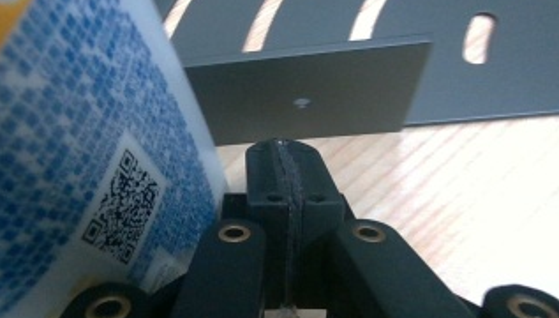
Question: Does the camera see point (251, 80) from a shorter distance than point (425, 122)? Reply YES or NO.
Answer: YES

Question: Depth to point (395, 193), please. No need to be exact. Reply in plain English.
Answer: The camera is 12 centimetres from point (395, 193).

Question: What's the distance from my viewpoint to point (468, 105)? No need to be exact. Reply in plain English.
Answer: The camera is 13 centimetres from point (468, 105).

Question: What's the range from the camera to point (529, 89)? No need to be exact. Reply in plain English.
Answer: Point (529, 89) sits about 13 centimetres away.

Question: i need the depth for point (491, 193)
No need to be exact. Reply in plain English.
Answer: Close to 12 centimetres.

